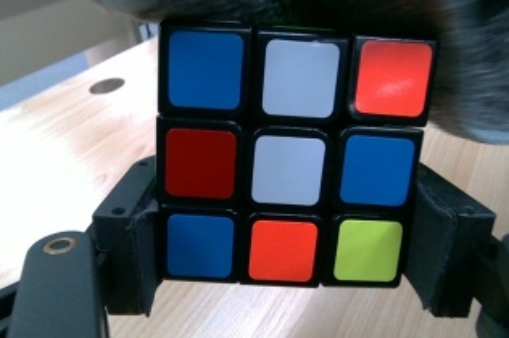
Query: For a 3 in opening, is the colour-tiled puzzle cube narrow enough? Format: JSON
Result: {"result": true}
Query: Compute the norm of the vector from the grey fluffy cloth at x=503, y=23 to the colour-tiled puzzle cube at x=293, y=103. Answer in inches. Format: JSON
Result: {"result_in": 2.3}
